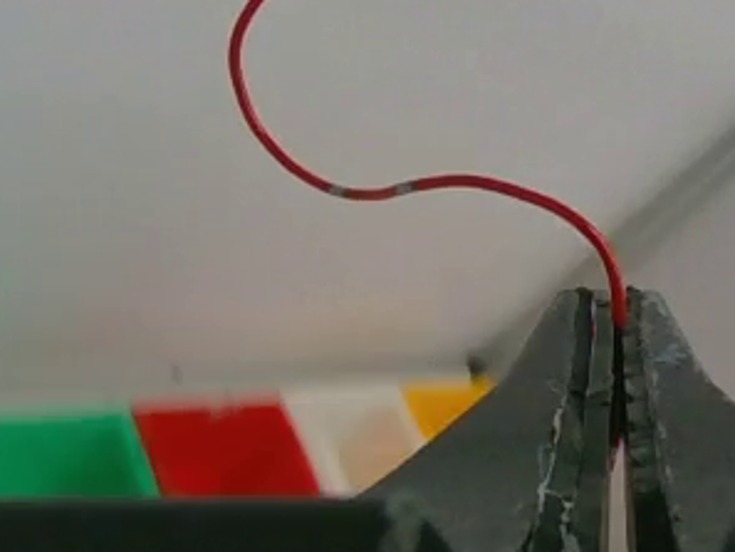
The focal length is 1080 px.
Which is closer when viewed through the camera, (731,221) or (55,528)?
(55,528)

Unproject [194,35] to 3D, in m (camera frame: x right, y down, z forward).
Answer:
(-0.088, -0.127, 0.592)

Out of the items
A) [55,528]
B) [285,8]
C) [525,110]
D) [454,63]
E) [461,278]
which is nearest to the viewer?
[55,528]

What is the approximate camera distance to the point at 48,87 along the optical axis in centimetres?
58.9

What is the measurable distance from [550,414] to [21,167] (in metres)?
0.574

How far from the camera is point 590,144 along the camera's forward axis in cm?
85.9

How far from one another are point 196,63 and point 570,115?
0.313 metres

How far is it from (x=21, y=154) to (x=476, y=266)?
0.411 metres

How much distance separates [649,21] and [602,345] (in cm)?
67.4

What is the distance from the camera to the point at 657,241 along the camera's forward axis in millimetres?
994

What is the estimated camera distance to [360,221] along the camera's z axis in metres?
0.801

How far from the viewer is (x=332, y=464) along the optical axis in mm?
876

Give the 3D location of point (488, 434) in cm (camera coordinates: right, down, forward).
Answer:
(1.0, 1.3, 9.3)

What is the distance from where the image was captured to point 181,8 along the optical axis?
0.572 meters

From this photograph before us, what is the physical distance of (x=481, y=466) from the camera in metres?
0.086

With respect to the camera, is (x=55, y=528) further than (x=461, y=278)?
No

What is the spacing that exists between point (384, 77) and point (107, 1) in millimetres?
188

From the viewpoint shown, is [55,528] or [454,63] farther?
[454,63]

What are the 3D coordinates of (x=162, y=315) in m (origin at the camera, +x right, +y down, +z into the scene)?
(-0.136, 0.025, 0.805)

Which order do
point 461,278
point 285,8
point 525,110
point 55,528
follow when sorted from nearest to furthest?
point 55,528
point 285,8
point 525,110
point 461,278

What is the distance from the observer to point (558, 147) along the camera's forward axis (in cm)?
83.8

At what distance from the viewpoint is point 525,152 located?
0.831m

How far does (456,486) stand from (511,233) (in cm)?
83.3
